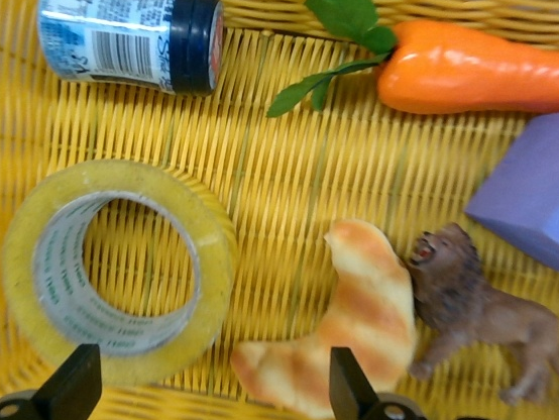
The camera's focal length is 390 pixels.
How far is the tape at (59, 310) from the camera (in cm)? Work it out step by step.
True span ≈ 11.1 cm
Edge pixels: (3, 249), (229, 295)
Span in pixels = sqrt((229 - 3)^2 + (295 - 249)^2) = 231 px
Depth = focal length * true span / span in pixels = 390 * 11.1 / 231 = 18.7 cm
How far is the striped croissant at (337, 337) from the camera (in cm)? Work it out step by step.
True span ≈ 10.2 cm
Edge pixels: (282, 406), (399, 261)
Span in pixels = sqrt((399 - 282)^2 + (406 - 261)^2) = 186 px
Depth = focal length * true span / span in pixels = 390 * 10.2 / 186 = 21.4 cm
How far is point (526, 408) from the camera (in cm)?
22.4
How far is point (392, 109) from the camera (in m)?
0.214
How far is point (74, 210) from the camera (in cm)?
19.4
